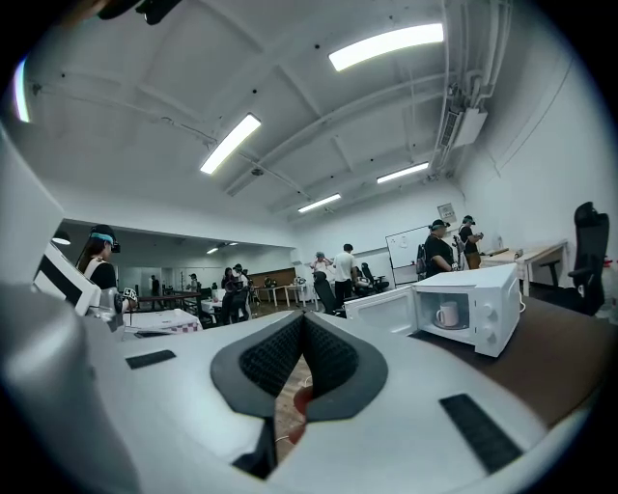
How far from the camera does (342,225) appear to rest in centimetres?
483.7

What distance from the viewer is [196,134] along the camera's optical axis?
1.35m

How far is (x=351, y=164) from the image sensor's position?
3.16m

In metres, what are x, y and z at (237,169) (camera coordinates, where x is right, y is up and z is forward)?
(-1.528, 1.628, 2.878)

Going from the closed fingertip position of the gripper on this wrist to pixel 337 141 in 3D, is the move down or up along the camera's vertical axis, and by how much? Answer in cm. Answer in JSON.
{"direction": "up", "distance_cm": 199.9}

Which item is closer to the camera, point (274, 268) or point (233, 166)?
point (233, 166)

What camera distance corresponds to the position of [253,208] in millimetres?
4194

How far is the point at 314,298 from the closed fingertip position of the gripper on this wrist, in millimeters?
5353

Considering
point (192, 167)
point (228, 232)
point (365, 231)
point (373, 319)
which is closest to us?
point (373, 319)

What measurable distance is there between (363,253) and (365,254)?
68 mm

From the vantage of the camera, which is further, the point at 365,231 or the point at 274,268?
the point at 274,268

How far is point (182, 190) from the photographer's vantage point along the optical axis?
2544mm

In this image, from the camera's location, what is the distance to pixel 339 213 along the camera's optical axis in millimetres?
4920

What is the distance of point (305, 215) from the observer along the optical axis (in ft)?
17.00

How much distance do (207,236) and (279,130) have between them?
105.06 inches

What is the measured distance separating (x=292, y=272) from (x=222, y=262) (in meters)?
2.78

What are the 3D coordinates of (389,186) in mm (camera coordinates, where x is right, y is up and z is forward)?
(2432, 1627, 3769)

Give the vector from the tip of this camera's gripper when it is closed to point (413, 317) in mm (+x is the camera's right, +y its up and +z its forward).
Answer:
(549, -327, 484)

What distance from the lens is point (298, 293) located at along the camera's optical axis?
5.37 meters

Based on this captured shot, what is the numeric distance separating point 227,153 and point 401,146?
352.4 centimetres

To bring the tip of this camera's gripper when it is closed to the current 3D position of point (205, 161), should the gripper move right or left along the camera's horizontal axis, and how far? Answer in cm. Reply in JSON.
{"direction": "left", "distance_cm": 143.2}

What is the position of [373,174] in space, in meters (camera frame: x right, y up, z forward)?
(1.676, 1.709, 3.270)

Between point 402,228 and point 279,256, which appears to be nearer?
point 402,228

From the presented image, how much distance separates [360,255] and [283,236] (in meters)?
2.68

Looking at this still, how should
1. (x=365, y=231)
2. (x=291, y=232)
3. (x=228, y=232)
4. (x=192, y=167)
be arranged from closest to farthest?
(x=192, y=167), (x=228, y=232), (x=365, y=231), (x=291, y=232)

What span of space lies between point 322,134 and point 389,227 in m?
3.22

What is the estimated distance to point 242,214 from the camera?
3.85 metres
